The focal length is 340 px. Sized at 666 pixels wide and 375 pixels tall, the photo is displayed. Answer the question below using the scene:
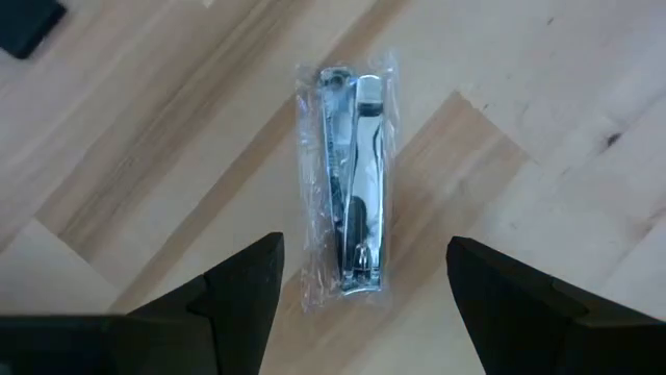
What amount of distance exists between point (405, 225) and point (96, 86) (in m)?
0.123

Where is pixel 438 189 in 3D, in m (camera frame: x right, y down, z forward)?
(0.038, 0.000, 0.123)

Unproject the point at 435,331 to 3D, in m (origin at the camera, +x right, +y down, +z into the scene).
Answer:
(0.038, 0.053, 0.126)

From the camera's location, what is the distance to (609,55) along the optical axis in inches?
4.78

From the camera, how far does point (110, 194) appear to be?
0.123m

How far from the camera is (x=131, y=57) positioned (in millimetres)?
121

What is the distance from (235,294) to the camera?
6.8cm

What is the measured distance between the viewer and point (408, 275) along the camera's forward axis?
0.125 meters

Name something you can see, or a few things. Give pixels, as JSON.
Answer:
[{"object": "clear wrapper", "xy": [351, 188]}]

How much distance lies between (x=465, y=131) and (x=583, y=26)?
57 millimetres

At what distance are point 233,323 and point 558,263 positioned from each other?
11.9 cm

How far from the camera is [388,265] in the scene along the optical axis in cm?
12.4

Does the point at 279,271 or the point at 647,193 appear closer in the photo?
the point at 279,271

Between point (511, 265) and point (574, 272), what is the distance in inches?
2.58

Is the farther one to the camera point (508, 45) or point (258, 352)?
point (508, 45)

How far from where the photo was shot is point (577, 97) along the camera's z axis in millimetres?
122

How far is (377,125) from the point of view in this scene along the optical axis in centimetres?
12.0
